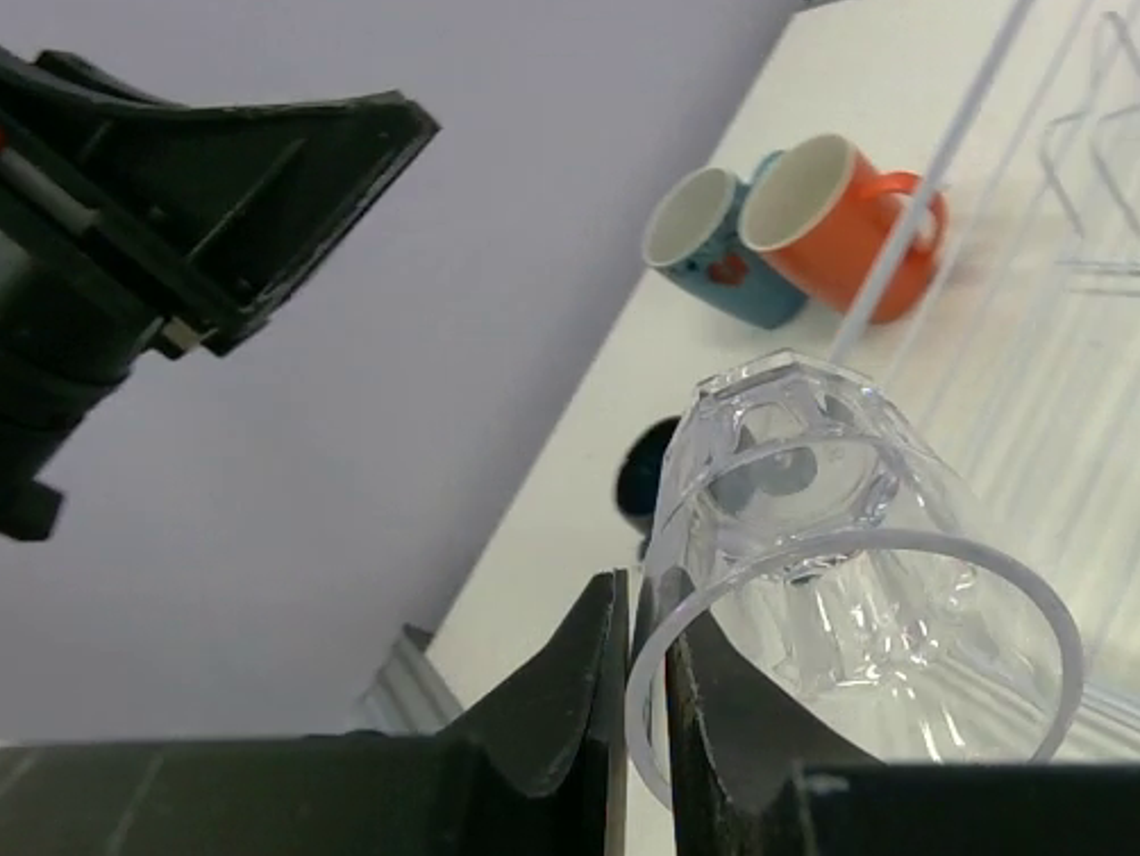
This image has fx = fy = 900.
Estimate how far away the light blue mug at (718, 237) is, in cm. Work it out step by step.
Real size ≈ 12.1 cm
Edges: (662, 200), (805, 296)
Size in the image = sqrt((805 - 662)^2 + (296 - 200)^2) = 172 px
Depth = focal length * real size / size in the image = 900 * 12.1 / 172 = 63.3 cm
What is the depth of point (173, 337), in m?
0.25
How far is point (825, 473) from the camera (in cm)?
14.0
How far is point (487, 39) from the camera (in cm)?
74.7
